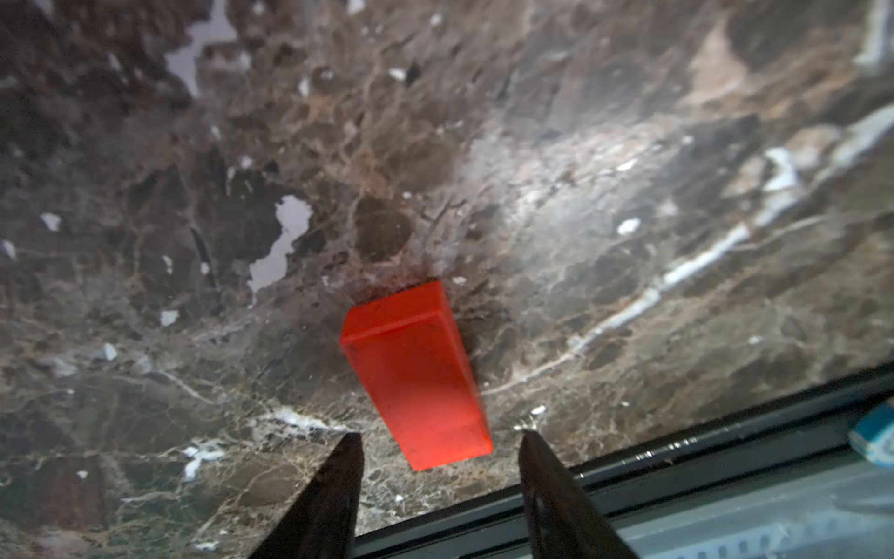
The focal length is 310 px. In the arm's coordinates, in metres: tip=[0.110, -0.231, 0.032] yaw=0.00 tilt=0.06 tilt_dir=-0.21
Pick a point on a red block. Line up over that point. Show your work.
Red block: pixel (402, 344)
Spot straight below the gripper: (438, 430)
Offset right in the image ≈ -0.010 m
Offset up in the image ≈ 0.034 m
Image right, in the arm's axes = (cos(yaw), sin(yaw)) = (cos(0.00), sin(0.00)) = (1.000, 0.000)
Image up, in the arm's axes = (-sin(yaw), cos(yaw)) = (0.000, 1.000)
Move = offset right × image right + offset up × image up = -0.010 × (1.000, 0.000) + 0.034 × (0.000, 1.000) = (-0.010, 0.034) m
Target = tip + move = (0.110, -0.231) + (-0.010, 0.034) = (0.100, -0.197) m
Distance to move = √((-0.010)² + 0.034²) = 0.035 m
Lined up already (within 0.02 m)? 0.035 ≥ 0.02, so no
